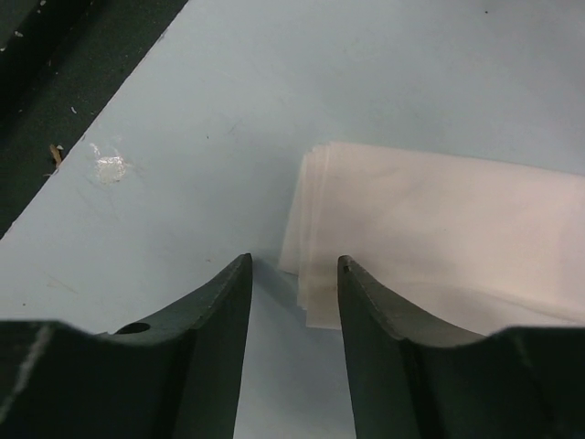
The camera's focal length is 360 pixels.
Q1. I want the one farther from the camera, the spot at pixel (x=448, y=139) or the spot at pixel (x=448, y=333).
A1. the spot at pixel (x=448, y=139)

Q2. I want the one farther from the camera, the spot at pixel (x=57, y=248) or the spot at pixel (x=328, y=369).
A2. the spot at pixel (x=328, y=369)

Q3. the camera and the spot at pixel (x=497, y=164) more than 10 centimetres apart? True or false?
A3. true

Q4. How far apart, point to point, are the spot at pixel (x=328, y=369) and the spot at pixel (x=448, y=139)? No need to be exact.
A4. about 12 centimetres

